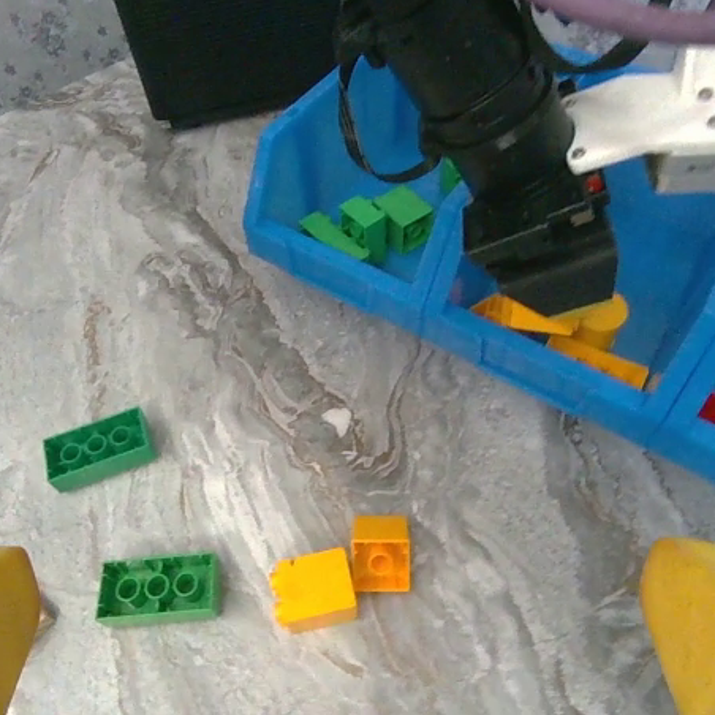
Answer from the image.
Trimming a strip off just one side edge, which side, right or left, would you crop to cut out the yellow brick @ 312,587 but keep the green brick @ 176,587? right
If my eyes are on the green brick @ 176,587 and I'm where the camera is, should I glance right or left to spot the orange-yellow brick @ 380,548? right
